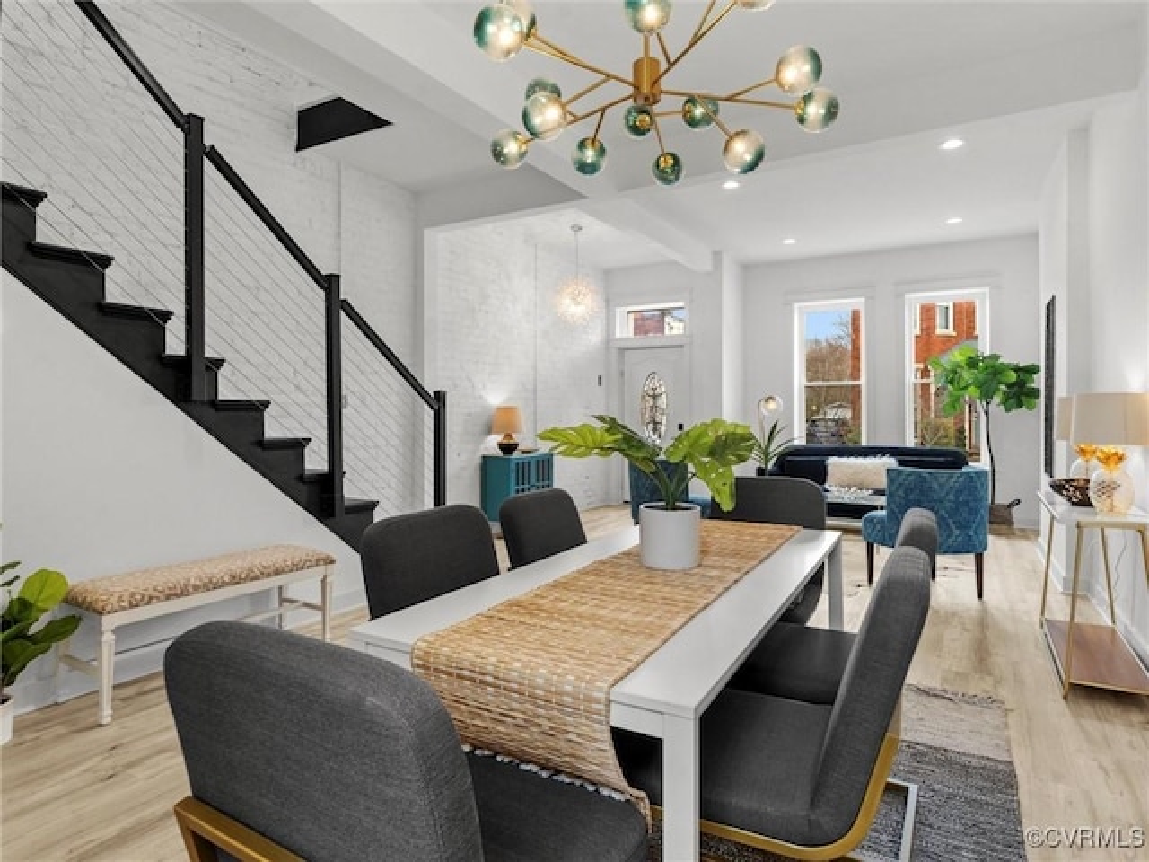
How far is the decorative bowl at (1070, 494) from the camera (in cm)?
313.1
